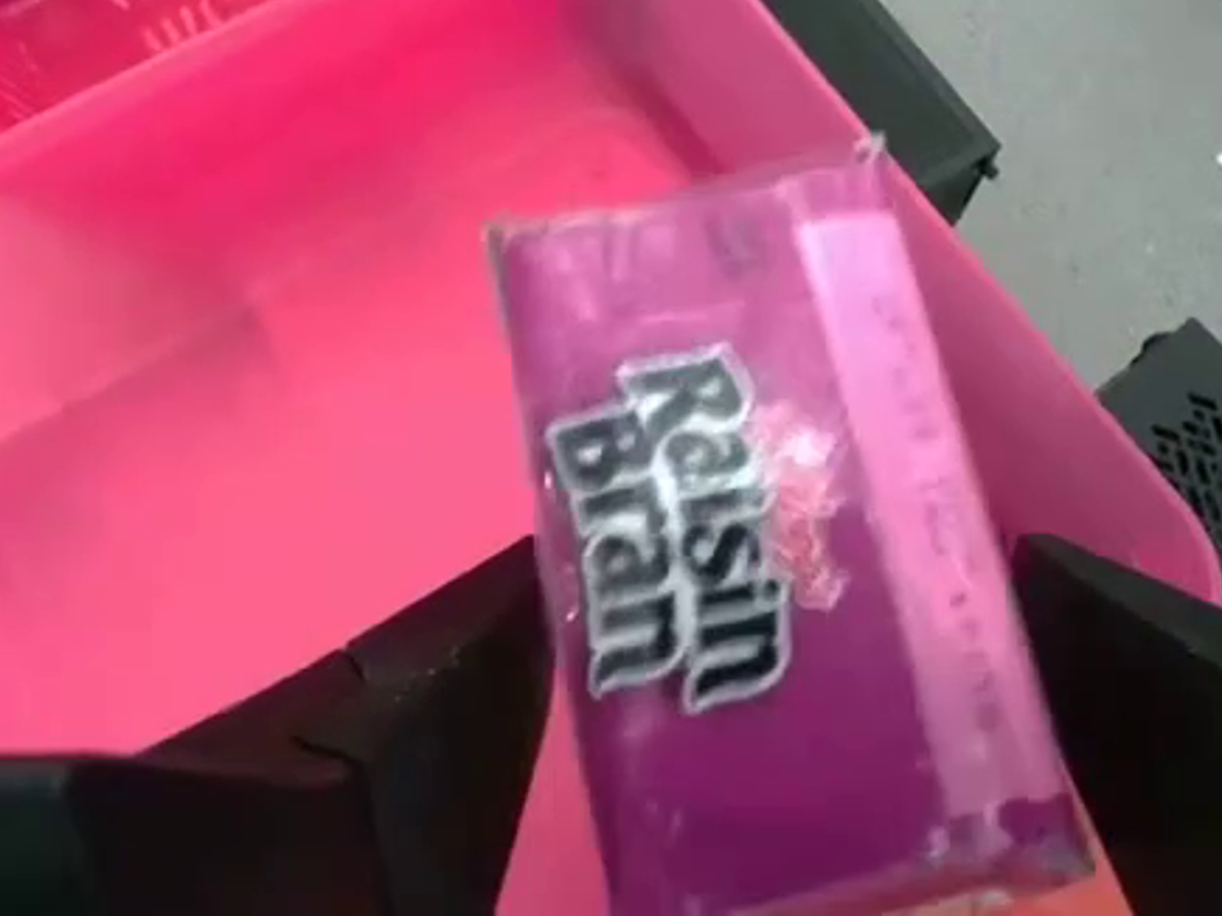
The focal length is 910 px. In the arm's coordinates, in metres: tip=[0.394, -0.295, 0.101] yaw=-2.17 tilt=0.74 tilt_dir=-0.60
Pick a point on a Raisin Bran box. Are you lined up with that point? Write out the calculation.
Raisin Bran box: pixel (759, 566)
Going straight down, the gripper lands at: (784, 572)
Offset right in the picture ≈ -0.005 m
Offset up in the picture ≈ -0.007 m
Picture right, in the arm's axes = (cos(yaw), sin(yaw)) = (cos(-2.17), sin(-2.17)) = (-0.564, -0.826)
Picture up, in the arm's axes = (-sin(yaw), cos(yaw)) = (0.826, -0.564)
Move = offset right * picture right + offset up * picture up = -0.005 * (-0.564, -0.826) + (-0.007) * (0.826, -0.564) = (-0.003, 0.008) m
Goal = tip + move = (0.394, -0.295) + (-0.003, 0.008) = (0.391, -0.287) m
Length of the move = sqrt((-0.003)^2 + 0.008^2) = 0.009 m
Lined up (within 0.02 m)? 0.009 < 0.02, so yes
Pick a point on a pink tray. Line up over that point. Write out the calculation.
Pink tray: pixel (214, 386)
Going straight down, the gripper lands at: (784, 572)
Offset right in the picture ≈ -0.124 m
Offset up in the picture ≈ 0.063 m
Picture right, in the arm's axes = (cos(yaw), sin(yaw)) = (cos(-2.17), sin(-2.17)) = (-0.564, -0.826)
Picture up, in the arm's axes = (-sin(yaw), cos(yaw)) = (0.826, -0.564)
Move = offset right * picture right + offset up * picture up = -0.124 * (-0.564, -0.826) + 0.063 * (0.826, -0.564) = (0.122, 0.067) m
Goal = tip + move = (0.394, -0.295) + (0.122, 0.067) = (0.516, -0.228) m
Length of the move = sqrt(0.122^2 + 0.067^2) = 0.139 m
Lined up already (within 0.02 m)? 0.139 >= 0.02, so no
